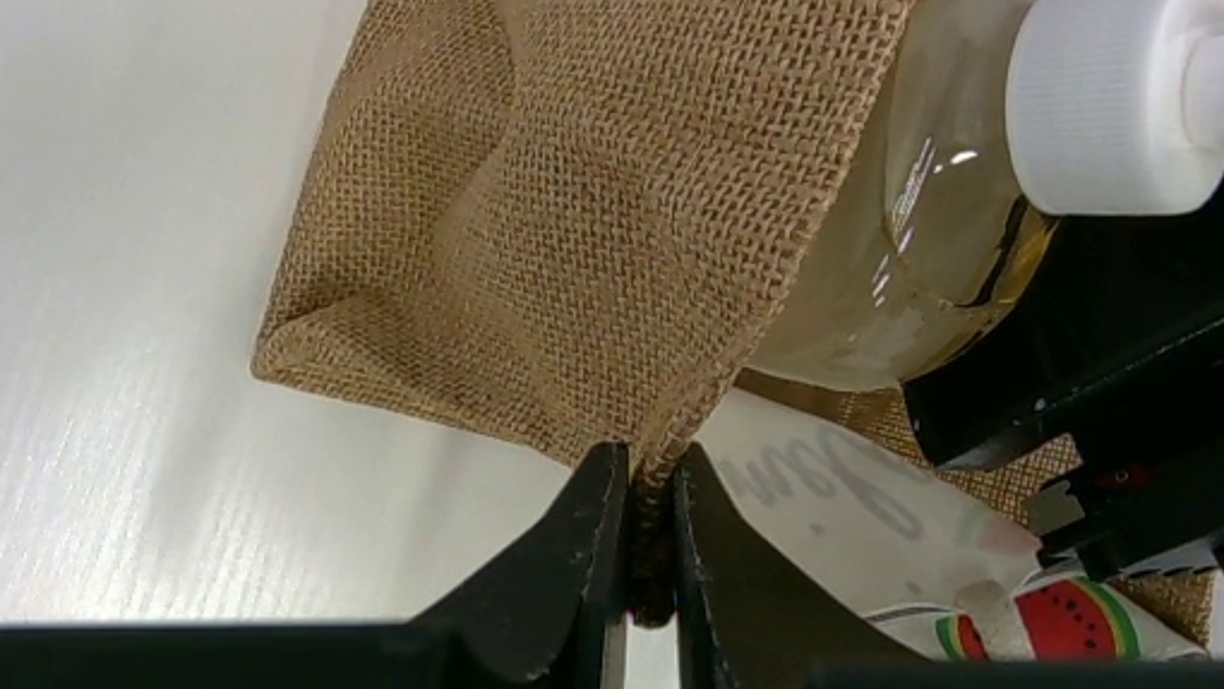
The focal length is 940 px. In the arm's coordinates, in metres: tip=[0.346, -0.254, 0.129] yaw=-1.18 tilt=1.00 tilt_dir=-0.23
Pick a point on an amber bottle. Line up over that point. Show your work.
Amber bottle: at (987, 178)
Going straight down, the gripper lands at: (513, 431)
Offset right in the image ≈ 0.025 m
Offset up in the image ≈ 0.044 m
Image right, in the arm's axes = (cos(yaw), sin(yaw)) = (cos(-1.18), sin(-1.18)) = (0.381, -0.925)
Image up, in the arm's axes = (-sin(yaw), cos(yaw)) = (0.925, 0.381)
Move = offset right × image right + offset up × image up = 0.025 × (0.381, -0.925) + 0.044 × (0.925, 0.381) = (0.050, -0.006) m
New position = tip + move = (0.346, -0.254) + (0.050, -0.006) = (0.396, -0.260) m
Length of the move = √(0.050² + (-0.006)²) = 0.050 m
Lined up before the move (within 0.02 m)? 0.050 ≥ 0.02, so no
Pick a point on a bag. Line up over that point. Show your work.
Bag: at (627, 133)
Going straight down, the gripper lands at: (513, 431)
Offset right in the image ≈ -0.001 m
Offset up in the image ≈ 0.052 m
Image right, in the arm's axes = (cos(yaw), sin(yaw)) = (cos(-1.18), sin(-1.18)) = (0.381, -0.925)
Image up, in the arm's axes = (-sin(yaw), cos(yaw)) = (0.925, 0.381)
Move = offset right × image right + offset up × image up = -0.001 × (0.381, -0.925) + 0.052 × (0.925, 0.381) = (0.048, 0.021) m
New position = tip + move = (0.346, -0.254) + (0.048, 0.021) = (0.394, -0.233) m
Length of the move = √(0.048² + 0.021²) = 0.052 m
Lined up before the move (within 0.02 m)? 0.052 ≥ 0.02, so no
